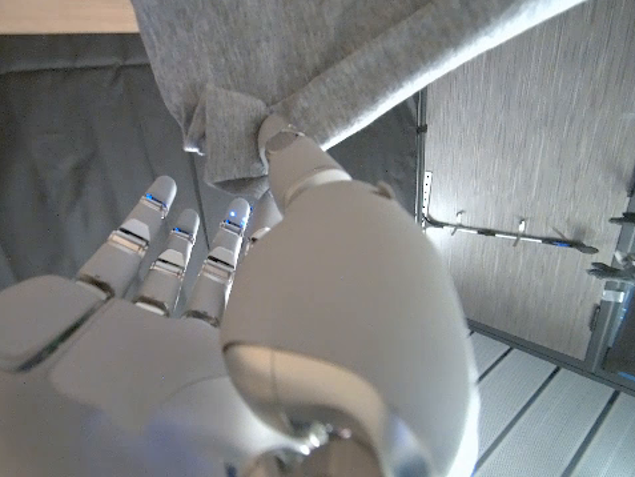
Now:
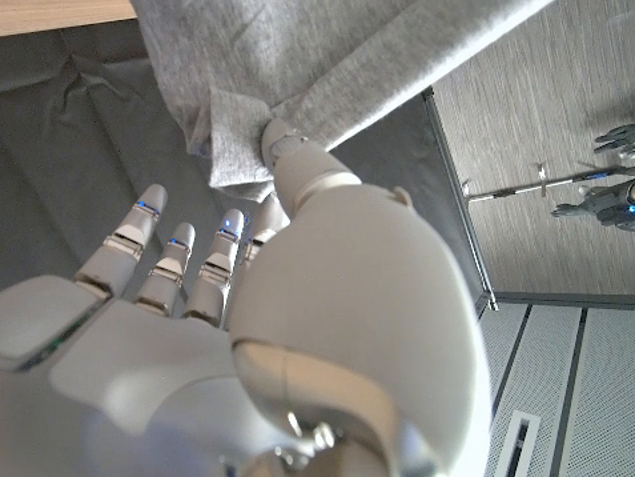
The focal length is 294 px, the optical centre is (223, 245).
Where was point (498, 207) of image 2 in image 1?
[478, 242]
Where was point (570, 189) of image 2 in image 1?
[537, 248]
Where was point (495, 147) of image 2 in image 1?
[495, 191]
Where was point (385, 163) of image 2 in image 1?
[362, 172]
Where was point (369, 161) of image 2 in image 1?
[349, 167]
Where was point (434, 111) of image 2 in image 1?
[425, 144]
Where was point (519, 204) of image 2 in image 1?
[494, 246]
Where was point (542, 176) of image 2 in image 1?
[521, 229]
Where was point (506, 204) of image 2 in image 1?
[484, 242]
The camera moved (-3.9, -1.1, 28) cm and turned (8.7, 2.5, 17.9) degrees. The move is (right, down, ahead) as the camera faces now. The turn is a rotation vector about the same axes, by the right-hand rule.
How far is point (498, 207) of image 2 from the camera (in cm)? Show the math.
Match in image 1: (478, 242)
Lens distortion: small
Without the rotation = (478, 242) rotated by (-8.7, -2.5, -17.9) degrees = (448, 212)
Disparity in x = 448 - 498 = -50 px
Pixels from centre = 448 - 223 = 225 px
Depth = (focal length × move right - pixels from centre × move ahead) / disparity = (294 × (-3.9) - 225 × 28) / (-50) = (-1146.6 - 6300) / (-50) = -7446.6 / (-50) = 148.9 cm
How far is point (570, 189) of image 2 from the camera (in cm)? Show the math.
Match in image 1: (537, 248)
Lens distortion: small
Without the rotation = (537, 248) rotated by (-8.7, -2.5, -17.9) degrees = (501, 201)
Disparity in x = 501 - 570 = -69 px
Pixels from centre = 501 - 223 = 278 px
Depth = (focal length × move right - pixels from centre × move ahead) / disparity = (294 × (-3.9) - 278 × 28) / (-69) = (-1146.6 - 7784) / (-69) = -8930.6 / (-69) = 129.4 cm
